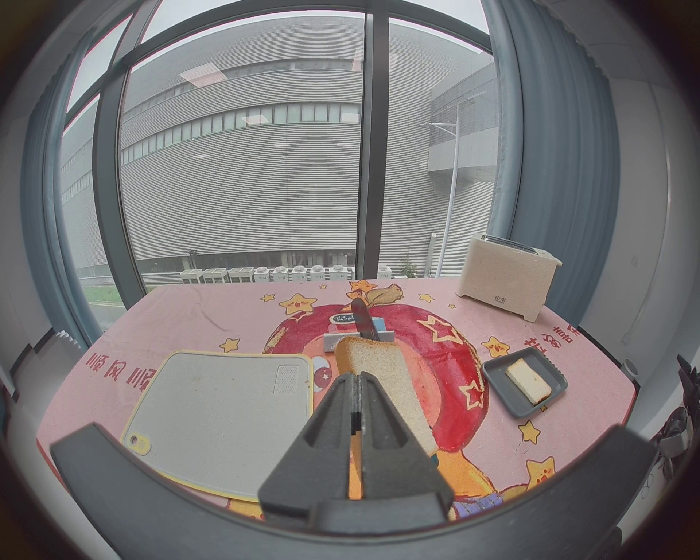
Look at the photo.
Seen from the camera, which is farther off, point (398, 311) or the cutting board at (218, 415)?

Of point (398, 311) and the cutting board at (218, 415), the camera is farther from point (398, 311).

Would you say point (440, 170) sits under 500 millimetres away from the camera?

no

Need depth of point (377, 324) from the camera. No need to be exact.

From where the picture was taken, point (377, 324) is about 38 centimetres away.

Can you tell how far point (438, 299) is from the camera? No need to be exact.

The depth of point (438, 299) is 47 centimetres.

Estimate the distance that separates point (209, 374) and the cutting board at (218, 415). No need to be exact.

The real-world distance between point (209, 374) and the cutting board at (218, 415) is approximately 8 centimetres.

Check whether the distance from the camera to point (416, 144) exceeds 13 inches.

yes

